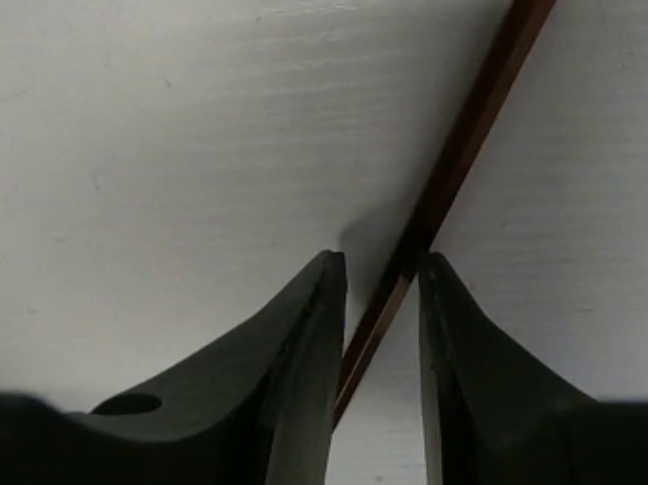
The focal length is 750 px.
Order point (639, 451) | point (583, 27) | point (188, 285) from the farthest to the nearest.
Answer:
point (188, 285) > point (583, 27) > point (639, 451)

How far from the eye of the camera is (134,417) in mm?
74

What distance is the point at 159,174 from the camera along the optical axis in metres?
0.15

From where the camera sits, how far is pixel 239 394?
0.08 metres

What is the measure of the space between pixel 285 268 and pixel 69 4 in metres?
0.07

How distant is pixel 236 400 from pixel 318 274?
0.06 metres

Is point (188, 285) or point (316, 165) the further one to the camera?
point (188, 285)

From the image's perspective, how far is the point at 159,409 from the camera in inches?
3.06

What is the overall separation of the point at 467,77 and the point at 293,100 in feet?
0.10

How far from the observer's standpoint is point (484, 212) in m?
0.14

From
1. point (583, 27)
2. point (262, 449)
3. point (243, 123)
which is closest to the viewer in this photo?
point (262, 449)

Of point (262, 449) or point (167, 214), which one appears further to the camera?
point (167, 214)

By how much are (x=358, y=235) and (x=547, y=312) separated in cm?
4.2

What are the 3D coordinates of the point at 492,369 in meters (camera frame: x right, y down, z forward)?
(0.020, 0.015, 0.089)

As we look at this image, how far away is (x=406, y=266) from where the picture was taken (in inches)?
5.97

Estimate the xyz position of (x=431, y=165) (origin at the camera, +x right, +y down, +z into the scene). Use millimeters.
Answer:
(20, -14, 137)

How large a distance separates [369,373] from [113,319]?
0.197ft

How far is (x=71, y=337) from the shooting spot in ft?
0.61

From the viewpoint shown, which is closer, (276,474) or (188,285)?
(276,474)

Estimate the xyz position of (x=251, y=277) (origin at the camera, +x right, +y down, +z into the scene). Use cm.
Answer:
(-1.5, 0.7, 16.3)

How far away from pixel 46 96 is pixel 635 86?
0.11m

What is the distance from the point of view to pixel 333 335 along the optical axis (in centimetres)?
14.7

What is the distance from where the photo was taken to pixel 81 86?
0.14 meters
